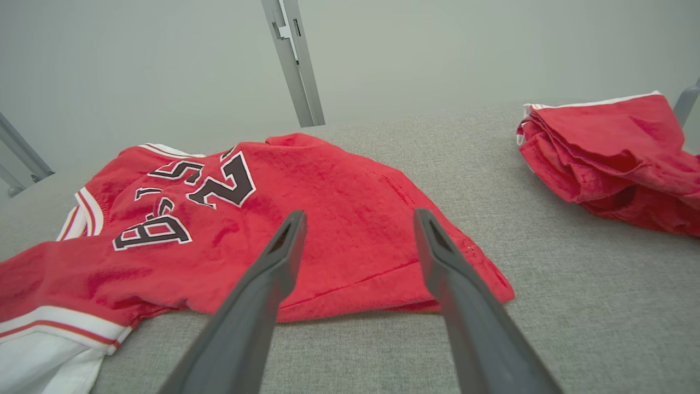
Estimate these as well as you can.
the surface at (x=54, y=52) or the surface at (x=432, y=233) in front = surface at (x=432, y=233)
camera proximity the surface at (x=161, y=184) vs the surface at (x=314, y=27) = surface at (x=161, y=184)
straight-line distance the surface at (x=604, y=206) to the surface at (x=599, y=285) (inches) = 2.5
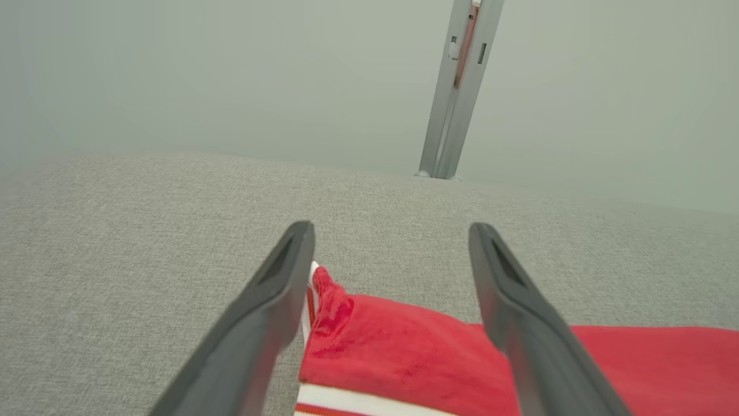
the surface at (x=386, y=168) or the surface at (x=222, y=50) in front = surface at (x=222, y=50)
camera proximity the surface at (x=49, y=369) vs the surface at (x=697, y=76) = surface at (x=49, y=369)
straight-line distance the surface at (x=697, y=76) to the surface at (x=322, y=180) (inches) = 30.5
